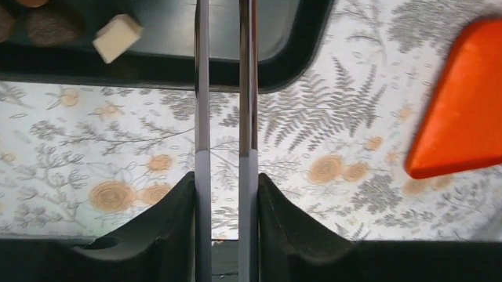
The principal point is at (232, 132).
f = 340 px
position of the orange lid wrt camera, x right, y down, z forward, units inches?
11.3, -1.2, 14.3
